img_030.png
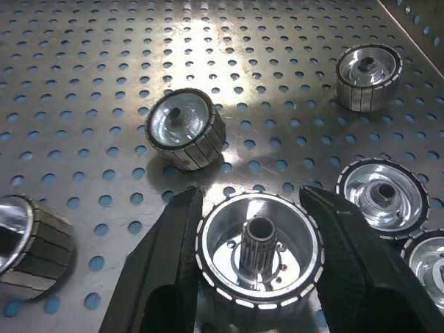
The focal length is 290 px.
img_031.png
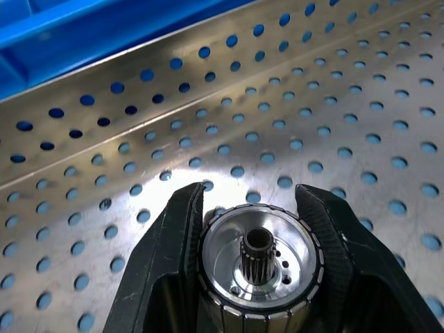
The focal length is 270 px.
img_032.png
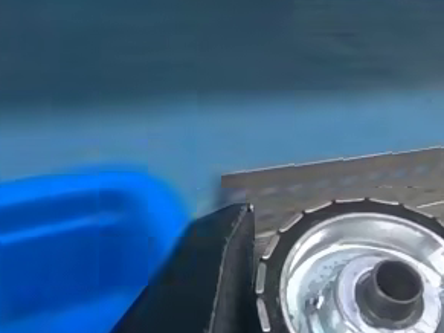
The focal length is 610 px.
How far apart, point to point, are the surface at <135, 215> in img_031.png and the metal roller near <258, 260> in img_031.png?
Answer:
That's roughly 0.072m.
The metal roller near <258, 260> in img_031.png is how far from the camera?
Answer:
The camera is 0.073m from the metal roller near <258, 260> in img_031.png.
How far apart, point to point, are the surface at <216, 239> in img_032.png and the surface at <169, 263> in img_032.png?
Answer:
My estimate is 0.008m.
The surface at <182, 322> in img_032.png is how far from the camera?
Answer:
0.068m from the camera.
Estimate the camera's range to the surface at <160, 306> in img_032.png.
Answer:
0.072m, roughly.
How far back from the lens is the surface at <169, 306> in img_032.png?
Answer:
About 0.071m.
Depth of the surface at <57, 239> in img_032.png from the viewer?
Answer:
It's 0.221m away.
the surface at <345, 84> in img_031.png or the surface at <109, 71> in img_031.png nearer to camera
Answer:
Going with the surface at <109, 71> in img_031.png.
